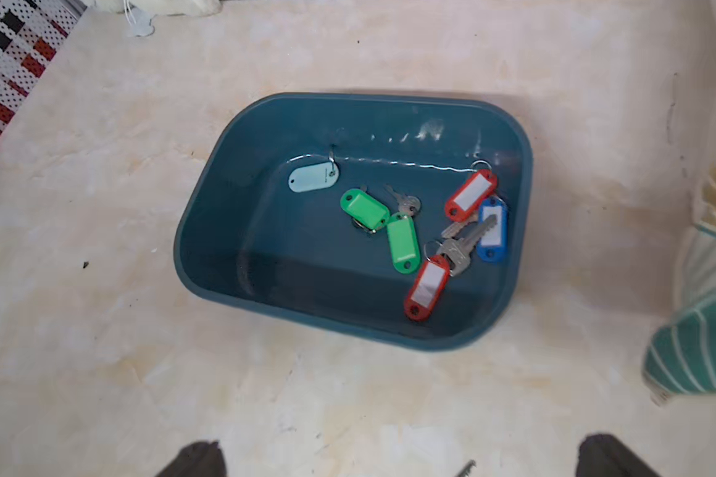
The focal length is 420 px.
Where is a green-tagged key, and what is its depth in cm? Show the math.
Location: (403, 237)
Endpoints: (398, 213), (408, 273)
Size in the image = √((408 - 398)² + (273 - 213)²) = 61 px
Physical size ≈ 4.7 cm
Distance from the camera = focal length × physical size / size in the image = 420 × 4.7 / 61 = 32.4 cm
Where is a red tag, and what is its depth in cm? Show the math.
Location: (477, 189)
Endpoints: (448, 217), (492, 173)
Size in the image = √((492 - 448)² + (217 - 173)²) = 62 px
Physical size ≈ 4.8 cm
Distance from the camera = focal length × physical size / size in the image = 420 × 4.8 / 62 = 32.5 cm
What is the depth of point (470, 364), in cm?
28.7
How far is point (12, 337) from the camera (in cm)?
39.3
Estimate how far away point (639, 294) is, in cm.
27.8
